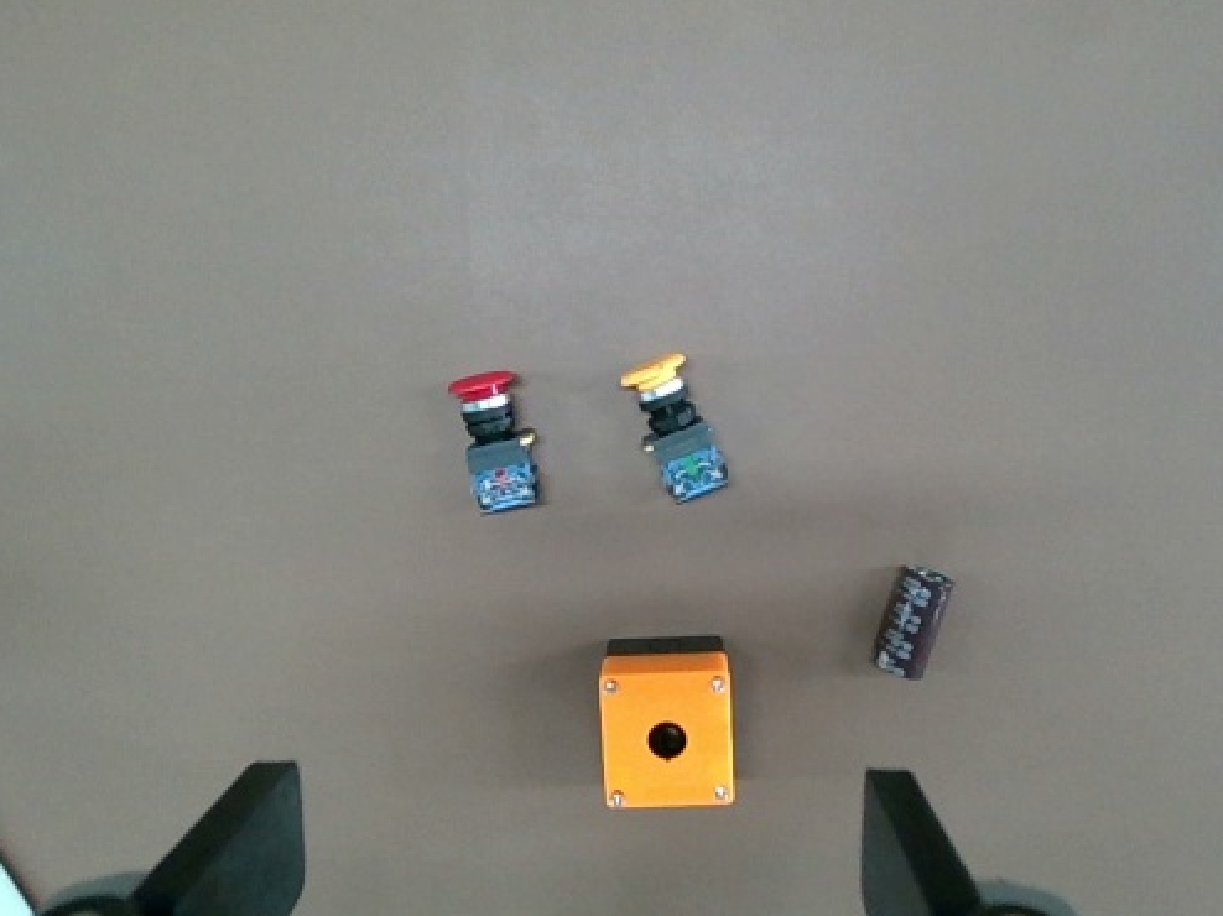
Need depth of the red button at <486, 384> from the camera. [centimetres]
54.0 cm
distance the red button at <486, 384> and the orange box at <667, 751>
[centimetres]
23.0 cm
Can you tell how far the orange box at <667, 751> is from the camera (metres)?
0.540 m
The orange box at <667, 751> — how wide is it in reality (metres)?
0.071 m
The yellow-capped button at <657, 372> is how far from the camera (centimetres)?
53.7 cm
